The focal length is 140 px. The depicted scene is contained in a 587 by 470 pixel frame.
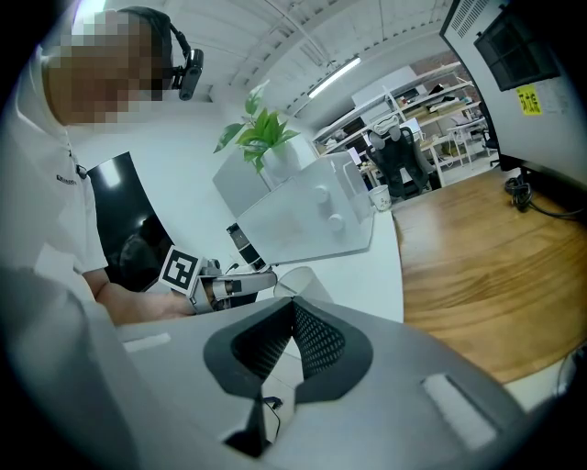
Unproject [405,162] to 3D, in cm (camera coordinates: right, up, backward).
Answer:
(109.1, 67.7, -106.0)

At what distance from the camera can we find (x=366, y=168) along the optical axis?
2.08m

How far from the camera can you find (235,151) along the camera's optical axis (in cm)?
85.4

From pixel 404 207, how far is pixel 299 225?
0.40 metres

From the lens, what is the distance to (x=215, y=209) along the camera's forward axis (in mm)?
1128

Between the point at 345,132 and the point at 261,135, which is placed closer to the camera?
the point at 261,135

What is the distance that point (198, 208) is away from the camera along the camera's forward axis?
3.371 ft

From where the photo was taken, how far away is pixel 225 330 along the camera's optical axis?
0.196 ft

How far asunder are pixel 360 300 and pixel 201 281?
0.27m

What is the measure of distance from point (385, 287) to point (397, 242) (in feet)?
0.50

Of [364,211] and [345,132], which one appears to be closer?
[364,211]

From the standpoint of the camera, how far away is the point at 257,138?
0.31 metres

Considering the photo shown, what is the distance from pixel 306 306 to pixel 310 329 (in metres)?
0.02

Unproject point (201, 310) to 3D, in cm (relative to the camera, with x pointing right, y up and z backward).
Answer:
(-13.7, -11.6, -16.7)

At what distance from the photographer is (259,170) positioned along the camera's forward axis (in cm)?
40.0

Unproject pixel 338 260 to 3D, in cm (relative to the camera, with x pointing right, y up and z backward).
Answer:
(12.4, -7.9, -37.3)

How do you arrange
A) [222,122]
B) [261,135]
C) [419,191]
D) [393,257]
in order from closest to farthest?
[393,257], [261,135], [419,191], [222,122]

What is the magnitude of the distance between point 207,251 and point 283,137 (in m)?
1.07

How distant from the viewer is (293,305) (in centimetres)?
9.8

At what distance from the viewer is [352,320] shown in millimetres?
71

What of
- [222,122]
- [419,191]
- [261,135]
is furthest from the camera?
[222,122]

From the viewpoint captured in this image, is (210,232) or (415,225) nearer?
(415,225)

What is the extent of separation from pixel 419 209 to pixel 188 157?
167.7 cm
